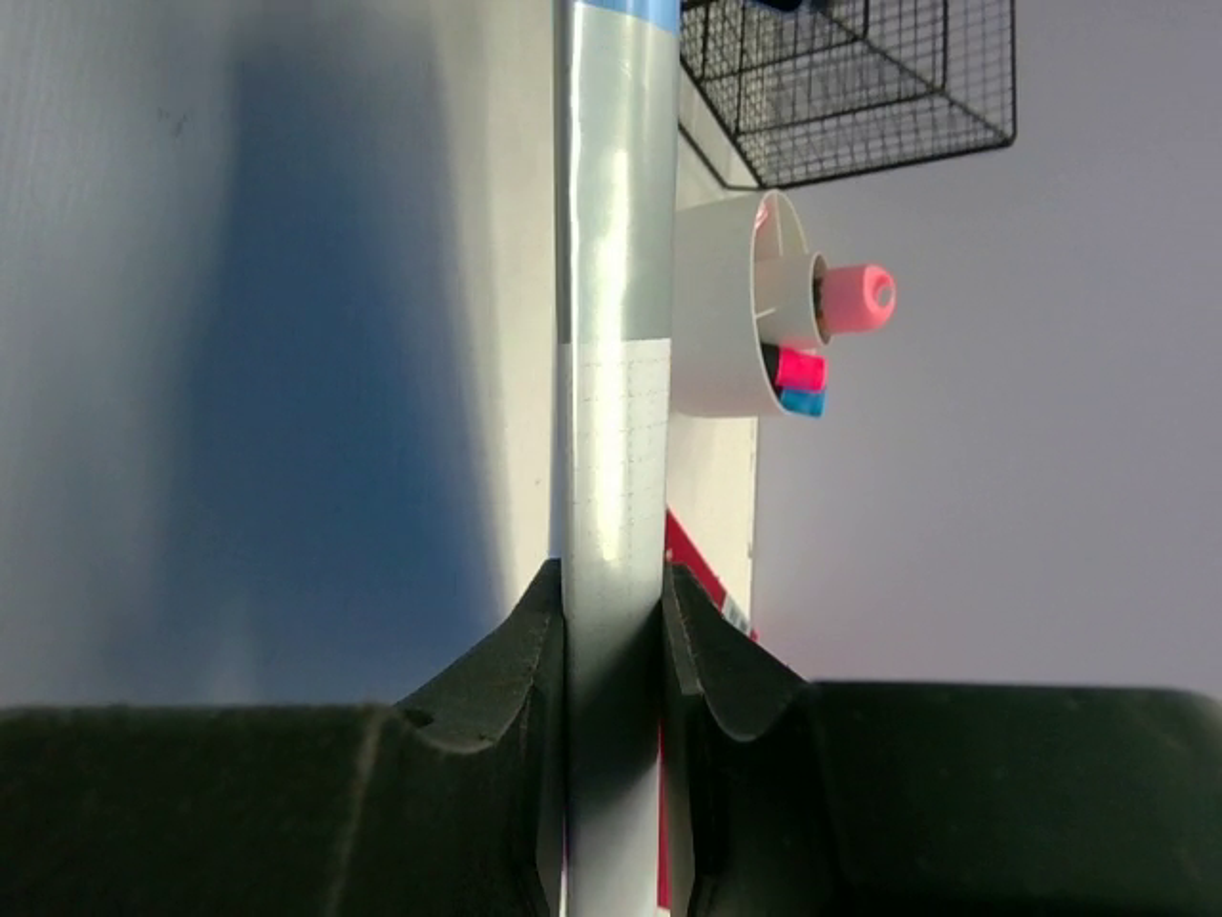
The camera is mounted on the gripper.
### need width of the pink tube at (860,297)
(Unit: cm) A rough figure will do. Reply in plain English.
The real width of the pink tube at (860,297) is roughly 5cm.

### i need the depth for the pink tube at (860,297)
(Unit: cm) A rough figure will do. Reply in plain English.
The camera is separated from the pink tube at (860,297) by 46cm.

